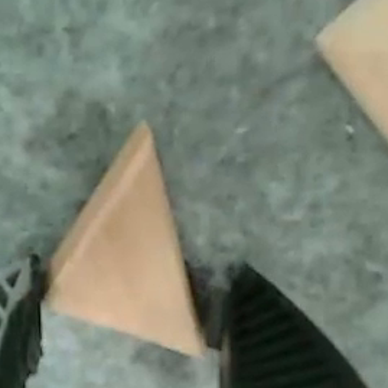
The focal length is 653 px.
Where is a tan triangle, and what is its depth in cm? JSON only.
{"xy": [124, 254], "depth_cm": 10.1}
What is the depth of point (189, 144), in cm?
10.0
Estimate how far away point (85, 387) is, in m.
0.122
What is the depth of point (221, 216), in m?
0.106
